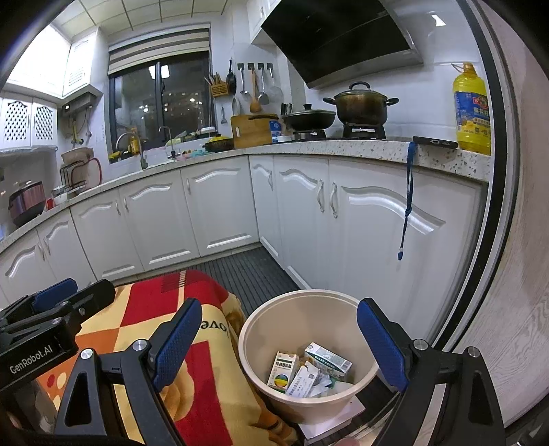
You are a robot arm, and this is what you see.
How far does the camera sit from point (95, 270)? Roughly is fine. Tell me briefly.
Answer: 118 cm from the camera.
Given the cream round waste bin and point (231, 294), return the one closer to the camera. Tell me briefly.
Answer: The cream round waste bin, it seems.
Which one is closer up, point (425, 208) or point (234, 126)? Tell me briefly.
Answer: point (425, 208)
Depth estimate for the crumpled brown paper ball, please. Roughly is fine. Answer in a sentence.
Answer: I can't find the crumpled brown paper ball in this picture.
